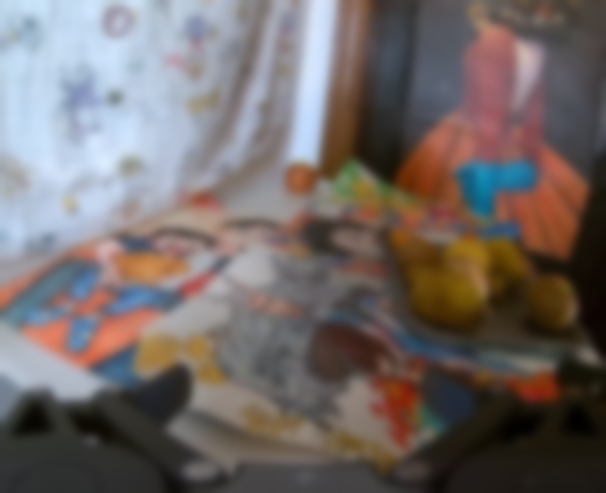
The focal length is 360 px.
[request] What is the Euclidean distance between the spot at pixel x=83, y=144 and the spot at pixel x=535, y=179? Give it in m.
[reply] 1.052
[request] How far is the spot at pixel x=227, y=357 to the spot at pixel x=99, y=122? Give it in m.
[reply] 0.240
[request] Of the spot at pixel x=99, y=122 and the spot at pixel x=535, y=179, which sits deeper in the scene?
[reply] spot at pixel x=535, y=179
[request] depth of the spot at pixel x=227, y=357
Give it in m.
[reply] 0.203
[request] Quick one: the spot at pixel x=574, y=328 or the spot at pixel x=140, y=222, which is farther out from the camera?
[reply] spot at pixel x=140, y=222
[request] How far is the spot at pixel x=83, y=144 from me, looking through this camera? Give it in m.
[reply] 0.262
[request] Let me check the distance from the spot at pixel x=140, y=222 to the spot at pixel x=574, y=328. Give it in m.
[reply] 0.485
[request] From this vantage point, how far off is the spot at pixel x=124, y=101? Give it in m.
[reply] 0.294
